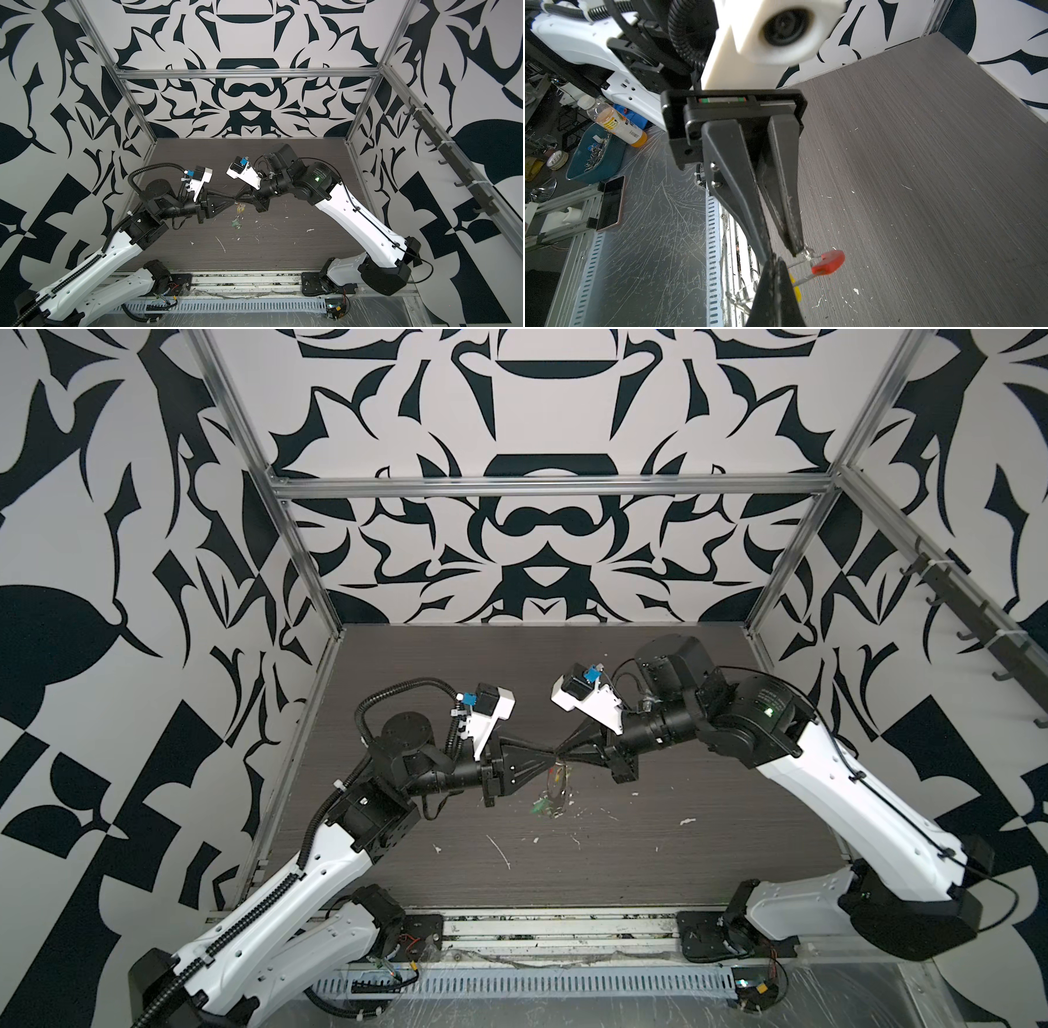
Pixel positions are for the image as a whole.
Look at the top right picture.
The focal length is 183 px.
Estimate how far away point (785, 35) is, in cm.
7.1
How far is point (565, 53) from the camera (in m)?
0.275
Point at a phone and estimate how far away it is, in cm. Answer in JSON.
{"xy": [610, 203], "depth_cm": 59.0}
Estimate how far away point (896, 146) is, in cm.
46.8
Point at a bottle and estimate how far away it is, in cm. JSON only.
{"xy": [615, 121], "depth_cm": 59.5}
